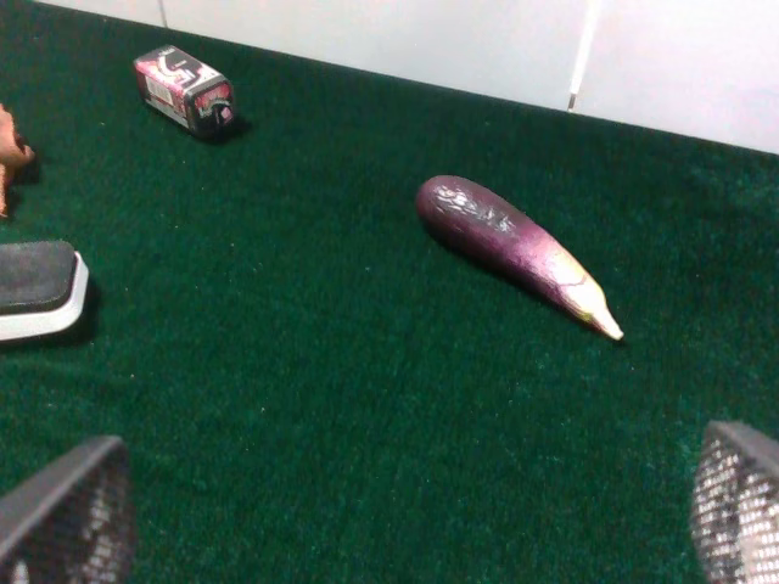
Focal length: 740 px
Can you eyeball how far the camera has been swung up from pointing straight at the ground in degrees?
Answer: 42
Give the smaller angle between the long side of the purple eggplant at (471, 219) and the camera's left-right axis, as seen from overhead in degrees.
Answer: 39
